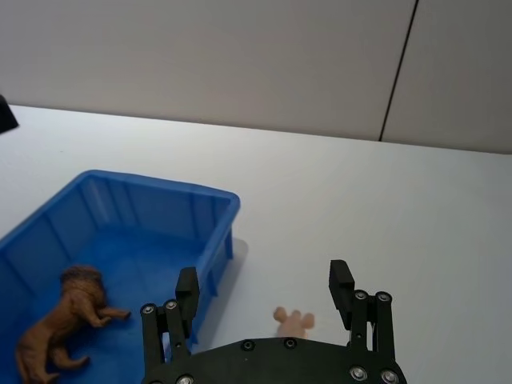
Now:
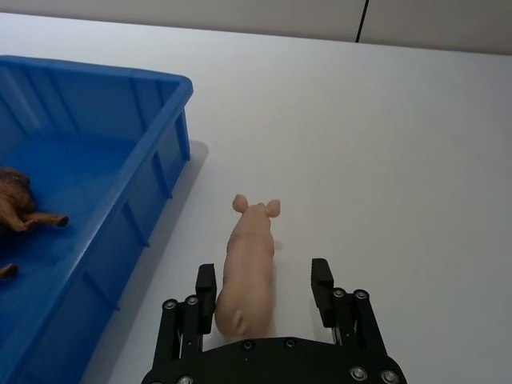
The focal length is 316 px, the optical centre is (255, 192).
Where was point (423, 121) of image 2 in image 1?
[444, 223]
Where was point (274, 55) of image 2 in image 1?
[306, 153]
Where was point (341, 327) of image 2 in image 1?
on the gripper
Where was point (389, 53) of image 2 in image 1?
[410, 152]
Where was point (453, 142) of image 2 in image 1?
[473, 247]
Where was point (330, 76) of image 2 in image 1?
[356, 175]
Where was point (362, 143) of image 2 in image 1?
[386, 245]
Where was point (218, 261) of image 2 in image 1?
hidden
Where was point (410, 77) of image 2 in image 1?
[431, 177]
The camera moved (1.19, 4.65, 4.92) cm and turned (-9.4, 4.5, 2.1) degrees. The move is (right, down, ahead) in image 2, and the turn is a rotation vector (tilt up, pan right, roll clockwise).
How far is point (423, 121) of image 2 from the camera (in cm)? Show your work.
Same point in image 1: (444, 223)
Lens distortion: small
With the camera's turn undone = (444, 223) rotated by (9.4, -4.5, -2.1) degrees = (412, 165)
Disparity in y = 165 - 121 = 44 px
Pixels from centre = 165 - 192 = -27 px
Depth = (focal length * move down - pixels from centre * move ahead) / disparity = (316 * 4.65 - (-27) * 4.92) / 44 = (1469.4 - (-132.84)) / 44 = 1602.24 / 44 = 36.4 cm
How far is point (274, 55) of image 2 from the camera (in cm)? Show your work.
Same point in image 1: (306, 153)
Lens distortion: small
With the camera's turn undone = (306, 153) rotated by (9.4, -4.5, -2.1) degrees = (280, 98)
Disparity in y = 98 - 55 = 43 px
Pixels from centre = 98 - 192 = -94 px
Depth = (focal length * move down - pixels from centre * move ahead) / disparity = (316 * 4.65 - (-94) * 4.92) / 43 = (1469.4 - (-462.48)) / 43 = 1931.88 / 43 = 44.9 cm
